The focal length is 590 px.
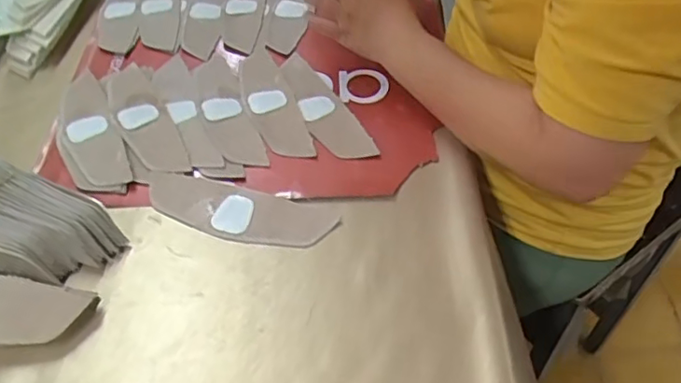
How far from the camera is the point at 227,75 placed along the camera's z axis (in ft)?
2.087

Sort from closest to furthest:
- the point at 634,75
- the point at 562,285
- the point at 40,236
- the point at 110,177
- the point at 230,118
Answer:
1. the point at 634,75
2. the point at 40,236
3. the point at 110,177
4. the point at 230,118
5. the point at 562,285

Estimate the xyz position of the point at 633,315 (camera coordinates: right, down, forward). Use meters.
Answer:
(0.617, 0.260, 1.234)

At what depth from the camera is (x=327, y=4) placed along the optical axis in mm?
593

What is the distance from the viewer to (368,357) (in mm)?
436

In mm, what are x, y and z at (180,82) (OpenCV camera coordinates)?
(-173, -117, 632)

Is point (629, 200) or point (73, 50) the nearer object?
point (629, 200)

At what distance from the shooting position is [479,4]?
0.541 meters

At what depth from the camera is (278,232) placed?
19.90 inches

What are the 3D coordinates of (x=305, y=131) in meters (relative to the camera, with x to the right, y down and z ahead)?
(-0.035, -0.060, 0.588)

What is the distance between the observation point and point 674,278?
1.286 meters

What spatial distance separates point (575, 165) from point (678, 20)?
123 millimetres

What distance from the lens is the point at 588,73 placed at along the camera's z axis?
41.9 cm

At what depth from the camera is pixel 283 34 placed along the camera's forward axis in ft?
2.254

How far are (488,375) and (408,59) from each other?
293 mm

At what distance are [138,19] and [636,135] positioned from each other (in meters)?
0.569

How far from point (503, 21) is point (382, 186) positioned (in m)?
0.184

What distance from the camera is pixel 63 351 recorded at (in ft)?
1.434

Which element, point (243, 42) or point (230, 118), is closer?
point (230, 118)

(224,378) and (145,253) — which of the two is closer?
(224,378)

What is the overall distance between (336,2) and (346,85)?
9.0 centimetres

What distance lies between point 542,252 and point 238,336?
1.210ft

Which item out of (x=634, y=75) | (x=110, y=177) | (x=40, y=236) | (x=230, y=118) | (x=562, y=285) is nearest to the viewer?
(x=634, y=75)
